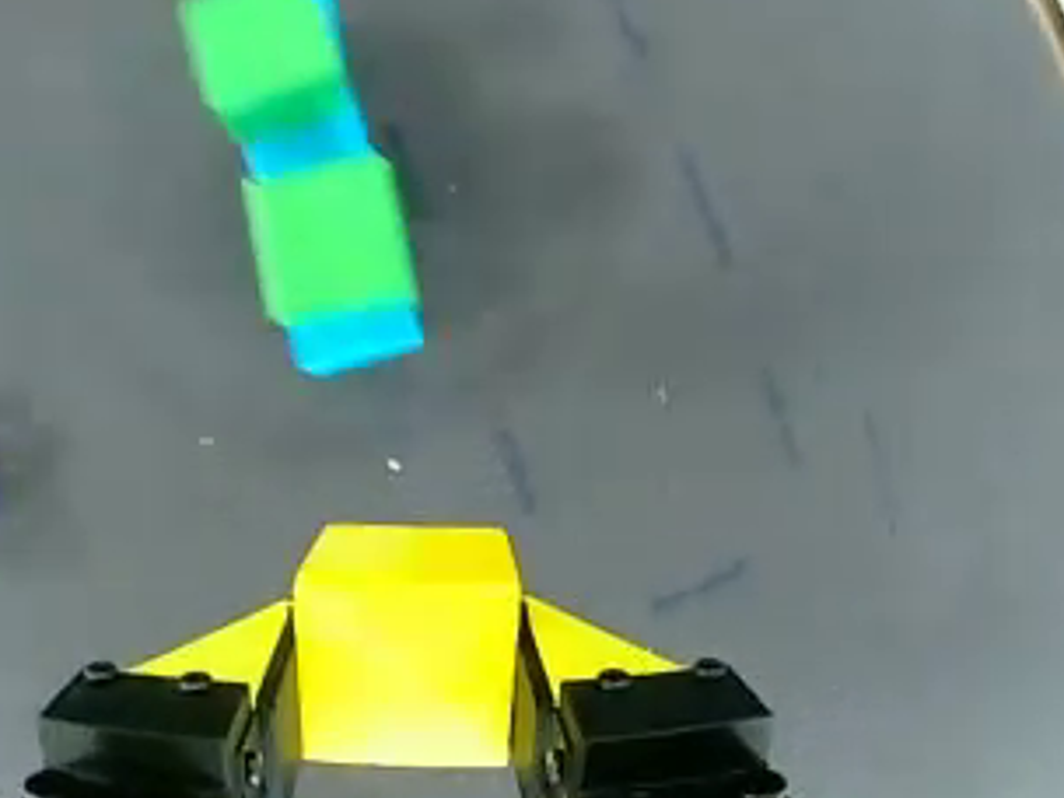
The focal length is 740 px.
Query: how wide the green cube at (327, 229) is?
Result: 0.031 m
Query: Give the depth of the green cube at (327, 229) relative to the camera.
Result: 0.150 m
